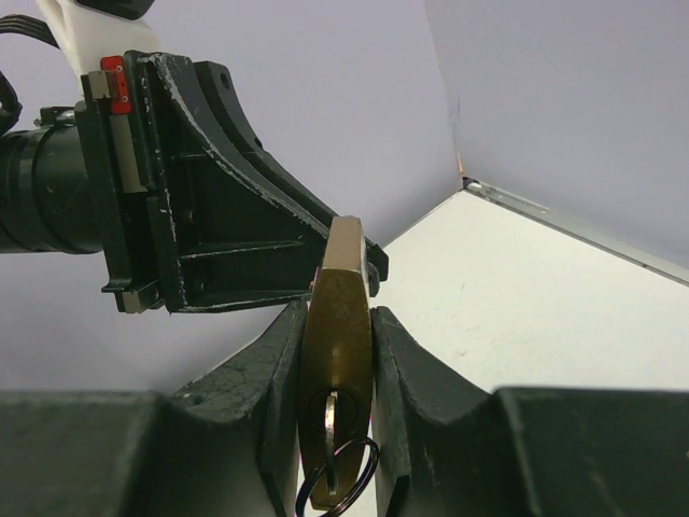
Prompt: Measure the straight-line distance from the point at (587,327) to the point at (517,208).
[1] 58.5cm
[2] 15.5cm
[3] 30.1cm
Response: [3]

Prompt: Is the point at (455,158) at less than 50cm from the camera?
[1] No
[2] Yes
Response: [1]

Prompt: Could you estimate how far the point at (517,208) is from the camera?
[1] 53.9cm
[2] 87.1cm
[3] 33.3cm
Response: [2]

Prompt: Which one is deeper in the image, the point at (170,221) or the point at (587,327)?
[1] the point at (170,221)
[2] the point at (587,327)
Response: [2]

